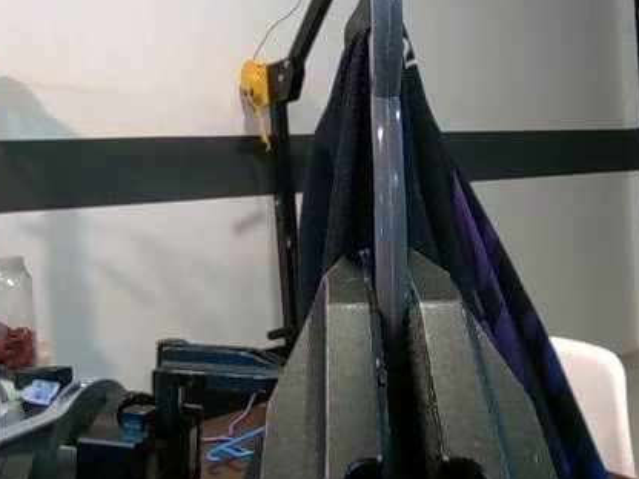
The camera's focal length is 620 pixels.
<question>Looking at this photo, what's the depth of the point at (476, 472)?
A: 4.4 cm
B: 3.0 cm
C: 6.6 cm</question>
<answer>C</answer>
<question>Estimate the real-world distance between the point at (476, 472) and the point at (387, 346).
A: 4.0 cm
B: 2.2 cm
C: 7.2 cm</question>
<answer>B</answer>
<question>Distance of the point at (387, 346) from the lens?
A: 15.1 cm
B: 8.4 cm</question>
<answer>B</answer>
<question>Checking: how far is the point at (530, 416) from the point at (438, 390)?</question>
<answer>1.1 cm</answer>
